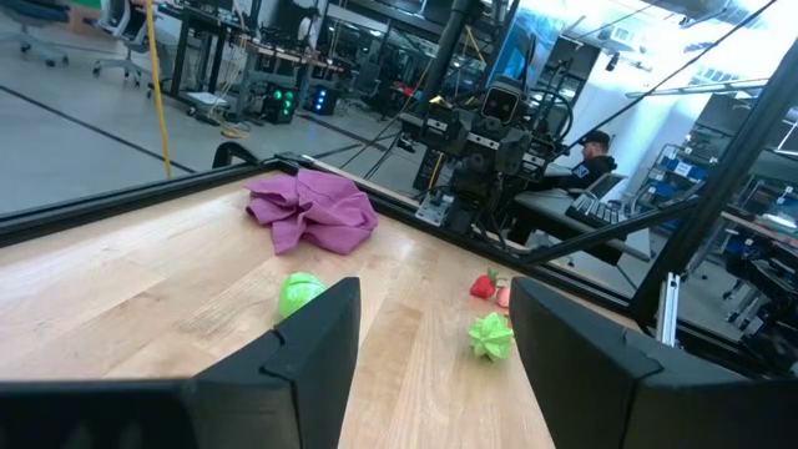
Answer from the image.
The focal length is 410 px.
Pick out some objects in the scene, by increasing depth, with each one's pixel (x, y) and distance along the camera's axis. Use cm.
- green ball: [298, 289]; 36.2 cm
- green spiky toy: [491, 336]; 42.9 cm
- purple cloth: [327, 211]; 54.2 cm
- red strawberry: [484, 287]; 58.2 cm
- red strawberry: [503, 294]; 58.3 cm
- black computer tower: [278, 105]; 397.0 cm
- black computer tower: [321, 100]; 440.4 cm
- office chair: [367, 82]; 444.0 cm

